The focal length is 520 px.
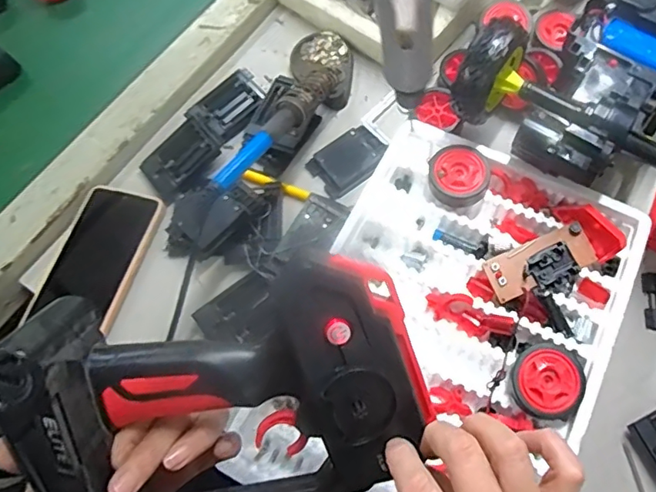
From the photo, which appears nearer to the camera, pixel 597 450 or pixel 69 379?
pixel 69 379

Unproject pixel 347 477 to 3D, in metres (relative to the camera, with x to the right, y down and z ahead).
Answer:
(0.014, 0.134, 0.311)

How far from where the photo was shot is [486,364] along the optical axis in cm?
43.9

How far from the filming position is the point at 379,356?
0.284 metres

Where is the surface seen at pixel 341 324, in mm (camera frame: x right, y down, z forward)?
(9, 41, 281)

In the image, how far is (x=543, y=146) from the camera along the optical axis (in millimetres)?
414

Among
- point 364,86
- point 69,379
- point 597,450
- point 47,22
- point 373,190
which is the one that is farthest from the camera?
point 47,22

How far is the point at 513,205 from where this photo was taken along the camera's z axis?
464 mm

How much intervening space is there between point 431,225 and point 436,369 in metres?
0.136

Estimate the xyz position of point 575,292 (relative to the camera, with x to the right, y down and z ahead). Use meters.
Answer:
(0.218, 0.042, 0.429)

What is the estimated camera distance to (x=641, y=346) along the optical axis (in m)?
0.430

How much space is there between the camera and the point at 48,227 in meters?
0.559

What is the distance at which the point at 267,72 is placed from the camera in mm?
596

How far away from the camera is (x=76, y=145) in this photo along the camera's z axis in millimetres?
583

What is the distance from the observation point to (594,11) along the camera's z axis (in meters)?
0.462

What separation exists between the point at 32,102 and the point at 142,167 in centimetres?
15.2

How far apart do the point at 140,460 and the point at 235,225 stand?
26.0 centimetres

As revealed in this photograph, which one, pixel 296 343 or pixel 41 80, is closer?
pixel 296 343

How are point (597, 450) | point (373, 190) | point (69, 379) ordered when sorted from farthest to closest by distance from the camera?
point (373, 190) → point (597, 450) → point (69, 379)

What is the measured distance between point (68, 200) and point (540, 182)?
45.6cm

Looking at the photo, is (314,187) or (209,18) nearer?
(314,187)

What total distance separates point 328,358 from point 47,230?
1.269 feet

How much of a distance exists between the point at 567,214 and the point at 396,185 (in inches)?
6.47
